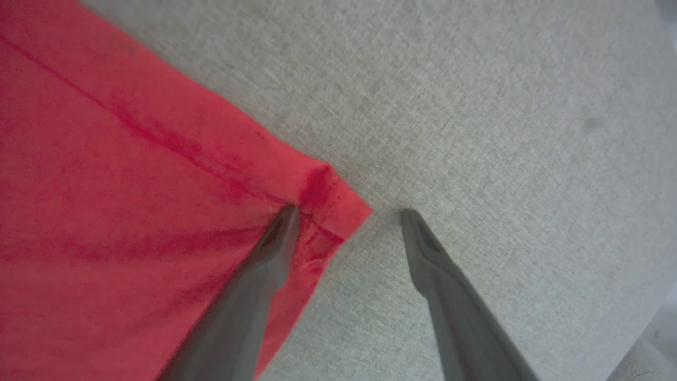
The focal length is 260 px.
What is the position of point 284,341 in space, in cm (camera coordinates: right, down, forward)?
(-2.1, 5.9, 10.1)

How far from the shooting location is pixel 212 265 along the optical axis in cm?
8.7

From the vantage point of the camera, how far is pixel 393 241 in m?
0.10

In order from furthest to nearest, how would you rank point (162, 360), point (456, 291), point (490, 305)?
point (490, 305) → point (162, 360) → point (456, 291)

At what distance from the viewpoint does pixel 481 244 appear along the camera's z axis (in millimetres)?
117

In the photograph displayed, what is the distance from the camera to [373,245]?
3.99 inches

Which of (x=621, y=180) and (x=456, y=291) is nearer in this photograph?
(x=456, y=291)

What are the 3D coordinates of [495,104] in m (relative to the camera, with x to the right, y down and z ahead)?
(0.064, -0.035, 0.105)

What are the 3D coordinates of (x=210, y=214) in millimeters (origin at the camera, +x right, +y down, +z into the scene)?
(-41, 8, 83)

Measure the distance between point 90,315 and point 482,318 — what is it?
0.374ft

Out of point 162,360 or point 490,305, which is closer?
point 162,360

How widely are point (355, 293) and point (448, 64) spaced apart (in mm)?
94

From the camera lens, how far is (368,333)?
0.362 ft

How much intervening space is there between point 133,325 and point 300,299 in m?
0.06

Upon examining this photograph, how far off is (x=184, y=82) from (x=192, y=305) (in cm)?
7.2

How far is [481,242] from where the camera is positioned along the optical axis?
117 millimetres

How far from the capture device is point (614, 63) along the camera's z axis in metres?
0.12

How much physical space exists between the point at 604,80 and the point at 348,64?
136 millimetres

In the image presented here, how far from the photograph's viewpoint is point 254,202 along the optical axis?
8.7cm

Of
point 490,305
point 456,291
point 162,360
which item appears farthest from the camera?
point 490,305

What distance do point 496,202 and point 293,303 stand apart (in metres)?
0.10

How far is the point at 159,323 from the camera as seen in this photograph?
0.281ft

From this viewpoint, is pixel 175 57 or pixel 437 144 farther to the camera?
pixel 437 144
